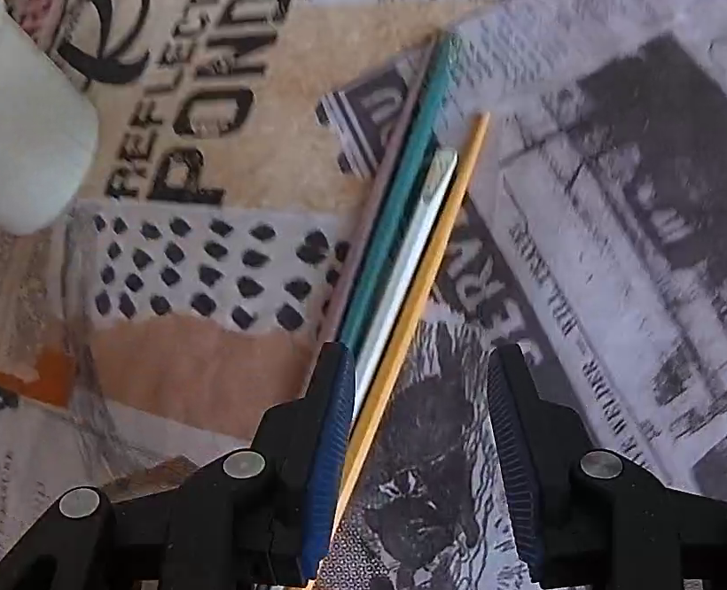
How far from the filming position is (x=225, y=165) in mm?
219

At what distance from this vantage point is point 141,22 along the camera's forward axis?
26.8 cm

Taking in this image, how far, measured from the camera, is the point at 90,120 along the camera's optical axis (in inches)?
9.48

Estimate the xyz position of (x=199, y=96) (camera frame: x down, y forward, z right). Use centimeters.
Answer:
(-9.0, 23.5, -7.8)

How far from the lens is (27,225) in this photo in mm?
234

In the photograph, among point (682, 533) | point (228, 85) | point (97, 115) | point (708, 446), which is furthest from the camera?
point (97, 115)

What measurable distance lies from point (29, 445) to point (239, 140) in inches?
6.60

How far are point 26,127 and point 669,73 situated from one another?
269mm

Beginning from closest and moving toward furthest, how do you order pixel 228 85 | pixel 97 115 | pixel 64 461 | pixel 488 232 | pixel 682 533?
pixel 682 533 < pixel 488 232 < pixel 64 461 < pixel 228 85 < pixel 97 115

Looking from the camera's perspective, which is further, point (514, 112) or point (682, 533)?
point (514, 112)

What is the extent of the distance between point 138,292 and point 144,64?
12.9 cm

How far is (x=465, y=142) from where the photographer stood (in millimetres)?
193

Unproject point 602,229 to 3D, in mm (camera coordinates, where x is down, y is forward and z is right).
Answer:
(-20, 169, 79)

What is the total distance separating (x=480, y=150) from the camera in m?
0.19

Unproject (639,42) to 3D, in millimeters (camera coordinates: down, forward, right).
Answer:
(-100, 184, 111)

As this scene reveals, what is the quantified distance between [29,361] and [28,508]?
0.07 meters

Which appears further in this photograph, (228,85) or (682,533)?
(228,85)

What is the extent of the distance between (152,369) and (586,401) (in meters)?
0.15

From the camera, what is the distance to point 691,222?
6.34 inches

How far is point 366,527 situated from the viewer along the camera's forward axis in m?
0.17

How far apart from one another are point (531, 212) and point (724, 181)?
0.242 feet

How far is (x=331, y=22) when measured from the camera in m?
0.23

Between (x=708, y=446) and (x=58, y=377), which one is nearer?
(x=708, y=446)
